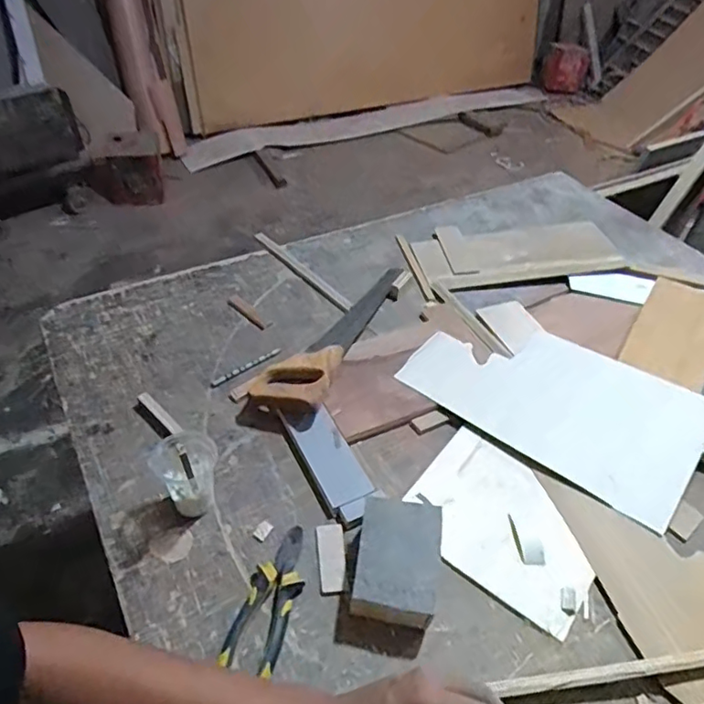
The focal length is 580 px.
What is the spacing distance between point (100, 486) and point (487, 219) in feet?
2.923

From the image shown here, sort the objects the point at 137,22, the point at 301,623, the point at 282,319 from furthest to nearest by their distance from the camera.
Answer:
1. the point at 137,22
2. the point at 282,319
3. the point at 301,623

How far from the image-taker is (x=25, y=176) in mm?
2380

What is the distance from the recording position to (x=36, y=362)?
1.930m

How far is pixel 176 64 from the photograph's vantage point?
249.3cm

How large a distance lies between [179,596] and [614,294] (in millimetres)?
865

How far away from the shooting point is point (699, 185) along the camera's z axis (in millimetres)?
1773

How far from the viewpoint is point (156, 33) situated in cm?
223.5

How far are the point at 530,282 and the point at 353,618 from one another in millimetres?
688

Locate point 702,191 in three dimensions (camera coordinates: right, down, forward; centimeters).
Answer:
(105.7, -48.5, 177.1)

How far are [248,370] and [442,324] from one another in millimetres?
329

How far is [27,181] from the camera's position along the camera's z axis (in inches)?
93.61

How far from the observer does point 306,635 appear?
1.975 feet

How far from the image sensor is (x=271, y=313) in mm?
964

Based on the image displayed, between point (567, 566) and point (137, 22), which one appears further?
point (137, 22)

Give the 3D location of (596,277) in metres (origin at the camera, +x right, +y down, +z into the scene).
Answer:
(0.448, -0.137, 1.071)

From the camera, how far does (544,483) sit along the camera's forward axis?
2.433 ft

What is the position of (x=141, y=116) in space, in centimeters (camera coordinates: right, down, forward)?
(-96.0, -107.3, 257.7)

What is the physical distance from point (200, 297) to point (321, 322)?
0.219 m

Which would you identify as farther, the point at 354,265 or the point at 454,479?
the point at 354,265

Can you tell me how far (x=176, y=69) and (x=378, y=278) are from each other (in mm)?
2038

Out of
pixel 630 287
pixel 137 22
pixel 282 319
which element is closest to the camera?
pixel 282 319

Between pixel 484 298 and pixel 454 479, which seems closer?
pixel 454 479
